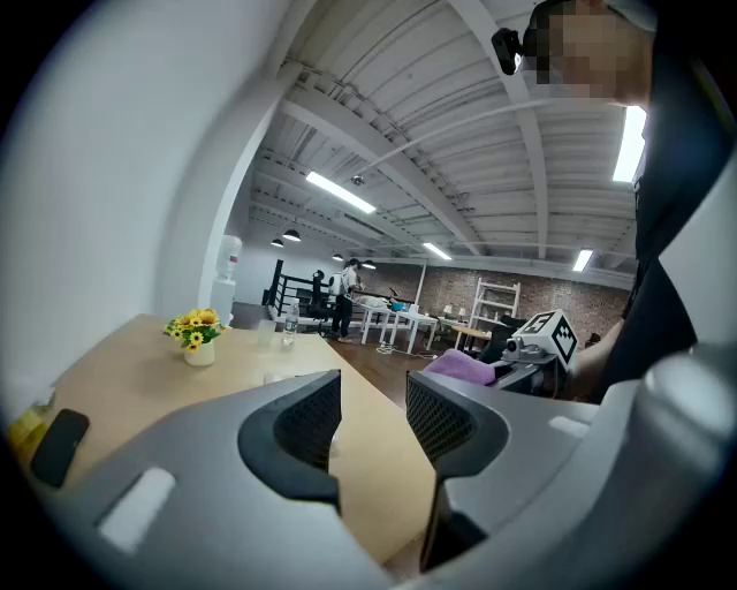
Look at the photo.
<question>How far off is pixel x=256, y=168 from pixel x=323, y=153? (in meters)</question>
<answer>1.49</answer>
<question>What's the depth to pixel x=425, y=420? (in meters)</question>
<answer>0.07</answer>
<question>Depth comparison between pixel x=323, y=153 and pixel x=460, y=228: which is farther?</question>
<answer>pixel x=460, y=228</answer>
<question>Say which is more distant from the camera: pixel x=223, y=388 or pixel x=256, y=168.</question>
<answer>pixel x=256, y=168</answer>
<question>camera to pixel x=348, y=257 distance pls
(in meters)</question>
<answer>5.81</answer>
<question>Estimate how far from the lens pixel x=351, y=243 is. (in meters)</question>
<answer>5.76</answer>
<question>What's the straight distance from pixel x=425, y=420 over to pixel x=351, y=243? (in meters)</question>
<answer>5.95</answer>
